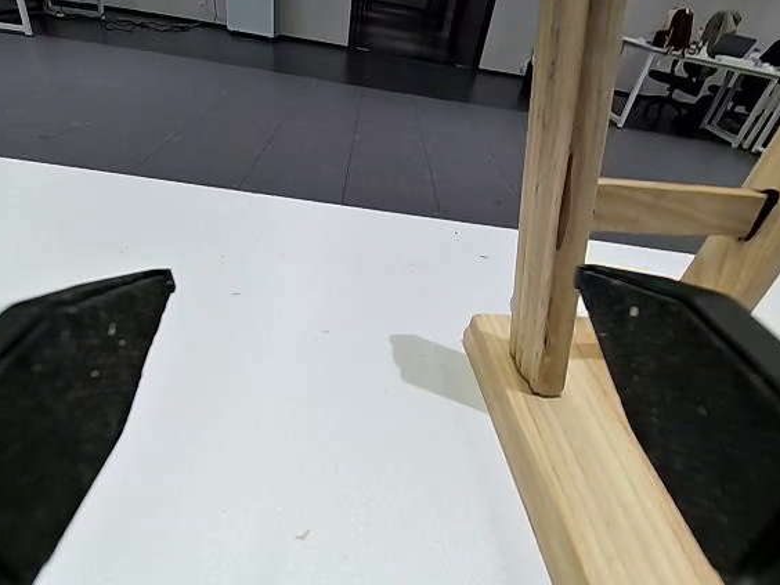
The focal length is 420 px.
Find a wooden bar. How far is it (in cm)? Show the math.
Location: (629, 205)
Edges: (677, 234), (680, 184)
Apparent span = sqrt((680 - 677)**2 + (234 - 184)**2) = 50 px
True span ~ 2.8 cm
Distance = focal length * true span / apparent span = 420 * 2.8 / 50 = 23.5 cm
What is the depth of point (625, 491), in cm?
20.8
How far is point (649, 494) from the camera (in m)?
0.21
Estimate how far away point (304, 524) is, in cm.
19.4
